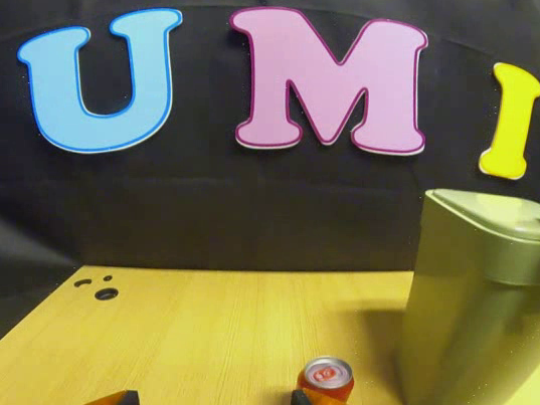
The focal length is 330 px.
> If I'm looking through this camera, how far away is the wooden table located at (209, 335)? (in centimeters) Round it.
49cm
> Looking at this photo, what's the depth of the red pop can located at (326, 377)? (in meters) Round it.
0.28m
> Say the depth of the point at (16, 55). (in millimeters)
467mm
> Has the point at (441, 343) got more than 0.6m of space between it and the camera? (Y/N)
N
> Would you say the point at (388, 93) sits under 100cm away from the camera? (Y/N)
Y
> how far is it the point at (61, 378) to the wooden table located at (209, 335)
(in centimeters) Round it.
26cm
